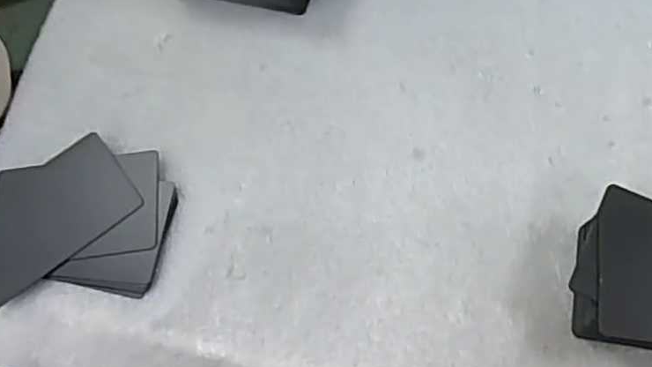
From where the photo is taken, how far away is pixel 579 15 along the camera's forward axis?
346 mm

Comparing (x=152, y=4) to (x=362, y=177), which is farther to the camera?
(x=152, y=4)

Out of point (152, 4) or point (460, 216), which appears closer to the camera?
point (460, 216)

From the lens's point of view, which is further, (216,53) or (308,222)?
(216,53)

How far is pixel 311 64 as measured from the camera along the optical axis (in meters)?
0.360

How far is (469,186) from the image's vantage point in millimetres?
323

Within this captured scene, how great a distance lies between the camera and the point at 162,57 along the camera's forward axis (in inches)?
14.81

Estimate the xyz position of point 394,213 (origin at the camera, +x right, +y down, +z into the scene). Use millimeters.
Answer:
(35, 15, 326)

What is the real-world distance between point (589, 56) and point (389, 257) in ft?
0.515

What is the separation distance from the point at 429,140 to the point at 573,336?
120 millimetres

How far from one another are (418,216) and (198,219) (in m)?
0.112

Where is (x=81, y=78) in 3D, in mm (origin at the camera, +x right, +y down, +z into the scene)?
(-136, -60, 376)

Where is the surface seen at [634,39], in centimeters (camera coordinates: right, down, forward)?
(17.3, -8.0, 33.7)

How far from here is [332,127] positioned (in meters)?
0.346

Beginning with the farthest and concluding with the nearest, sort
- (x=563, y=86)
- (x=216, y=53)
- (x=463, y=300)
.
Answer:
(x=216, y=53)
(x=563, y=86)
(x=463, y=300)

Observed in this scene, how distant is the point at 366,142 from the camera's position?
341mm

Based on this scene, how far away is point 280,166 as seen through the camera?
342mm

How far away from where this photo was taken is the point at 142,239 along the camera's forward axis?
0.334m

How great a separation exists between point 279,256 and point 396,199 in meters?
0.065

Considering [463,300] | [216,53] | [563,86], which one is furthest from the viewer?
[216,53]

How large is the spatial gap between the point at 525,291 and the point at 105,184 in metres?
0.219

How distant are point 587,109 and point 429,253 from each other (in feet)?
0.382

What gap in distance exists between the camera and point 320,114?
1.145ft
